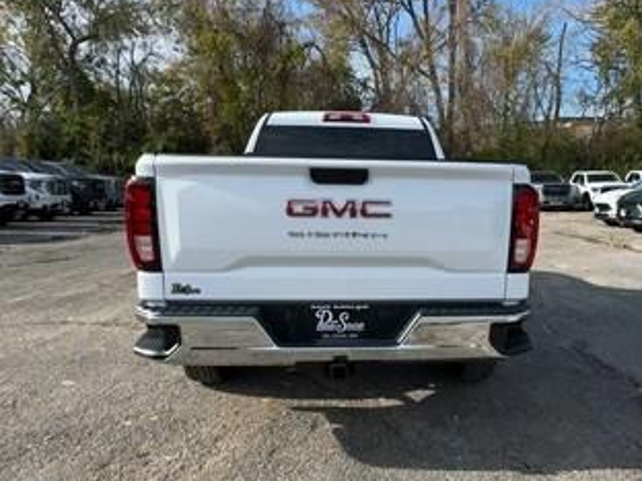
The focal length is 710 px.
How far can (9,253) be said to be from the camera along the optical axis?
43.9 feet

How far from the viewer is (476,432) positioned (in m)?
4.00

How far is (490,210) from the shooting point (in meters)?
3.68

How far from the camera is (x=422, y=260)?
3.69m

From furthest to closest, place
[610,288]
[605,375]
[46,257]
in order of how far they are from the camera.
[46,257]
[610,288]
[605,375]

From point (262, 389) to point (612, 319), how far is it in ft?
12.7

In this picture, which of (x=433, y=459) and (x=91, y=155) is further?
(x=91, y=155)

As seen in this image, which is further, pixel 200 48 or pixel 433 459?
pixel 200 48

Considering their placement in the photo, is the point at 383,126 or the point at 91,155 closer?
the point at 383,126

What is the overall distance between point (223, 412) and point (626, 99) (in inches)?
1366

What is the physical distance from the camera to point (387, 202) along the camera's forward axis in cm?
366

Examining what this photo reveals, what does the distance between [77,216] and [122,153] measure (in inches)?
465

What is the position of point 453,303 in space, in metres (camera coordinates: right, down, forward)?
(0.70, 0.33, 3.68)

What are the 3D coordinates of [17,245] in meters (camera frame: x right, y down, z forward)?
(-5.99, 0.13, 14.88)

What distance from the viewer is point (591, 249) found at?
13.2 metres

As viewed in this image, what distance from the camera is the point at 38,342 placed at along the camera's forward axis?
639 cm

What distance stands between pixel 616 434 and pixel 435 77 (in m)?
34.3

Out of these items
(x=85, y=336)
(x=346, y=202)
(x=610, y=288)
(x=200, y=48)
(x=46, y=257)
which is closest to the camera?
(x=346, y=202)

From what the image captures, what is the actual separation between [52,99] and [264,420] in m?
35.6

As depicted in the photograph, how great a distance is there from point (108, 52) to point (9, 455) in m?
35.4

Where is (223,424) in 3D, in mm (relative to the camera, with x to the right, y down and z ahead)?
(-576, 1105, 4283)

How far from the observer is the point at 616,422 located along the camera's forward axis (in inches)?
161

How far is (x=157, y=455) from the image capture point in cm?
388
